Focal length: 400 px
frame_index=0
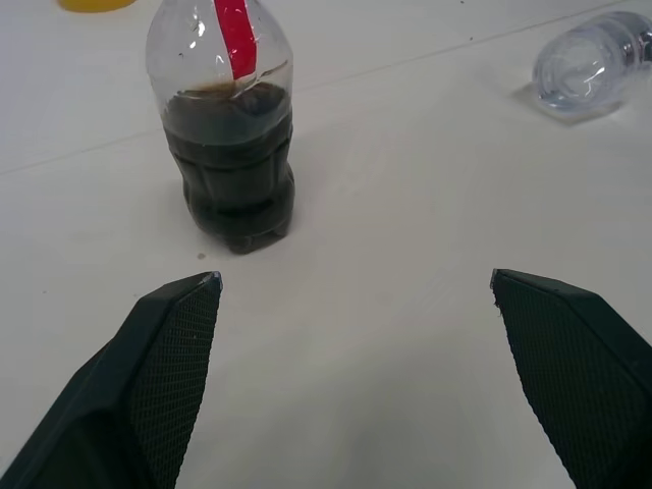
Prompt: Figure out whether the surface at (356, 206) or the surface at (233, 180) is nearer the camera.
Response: The surface at (233, 180).

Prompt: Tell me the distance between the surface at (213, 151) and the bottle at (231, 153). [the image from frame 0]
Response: Around 0.8 cm.

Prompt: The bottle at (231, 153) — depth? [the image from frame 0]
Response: Around 18.2 cm.

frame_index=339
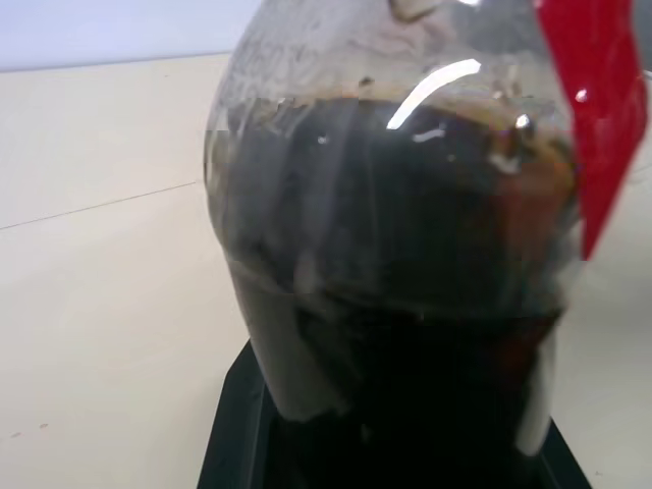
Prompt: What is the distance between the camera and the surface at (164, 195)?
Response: Around 24.7 cm.

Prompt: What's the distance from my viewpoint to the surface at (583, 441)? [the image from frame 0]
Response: Around 6.8 cm.

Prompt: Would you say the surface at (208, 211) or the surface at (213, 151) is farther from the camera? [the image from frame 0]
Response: The surface at (208, 211).

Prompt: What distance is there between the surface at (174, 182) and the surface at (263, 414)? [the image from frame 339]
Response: Around 22.6 cm.

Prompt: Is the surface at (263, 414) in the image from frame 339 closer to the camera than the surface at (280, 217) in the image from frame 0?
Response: Yes.

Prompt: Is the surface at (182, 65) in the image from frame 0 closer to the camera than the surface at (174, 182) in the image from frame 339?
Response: Yes.

